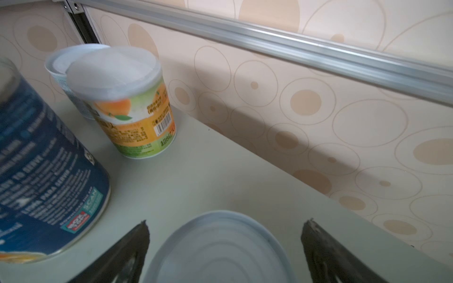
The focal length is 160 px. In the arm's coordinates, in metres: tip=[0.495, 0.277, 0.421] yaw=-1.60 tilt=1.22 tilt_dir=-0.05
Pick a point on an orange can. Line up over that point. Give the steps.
Orange can: pixel (132, 108)
Where the gripper would land: (221, 249)
Error right in the image ≈ -0.080 m
Error up in the image ≈ 0.086 m
Image right, in the arm's axes = (cos(yaw), sin(yaw)) = (cos(-1.60), sin(-1.60)) = (-0.029, -1.000)
Image up, in the arm's axes = (-sin(yaw), cos(yaw)) = (1.000, -0.029)
Move = error right * image right + error up * image up = -0.080 * (-0.029, -1.000) + 0.086 * (1.000, -0.029) = (0.088, 0.078) m
Target = tip + move = (0.495, 0.277) + (0.088, 0.078) = (0.583, 0.355) m
Distance to move = sqrt(0.088^2 + 0.078^2) = 0.118 m
Lined up already (within 0.02 m)? 0.118 >= 0.02, so no
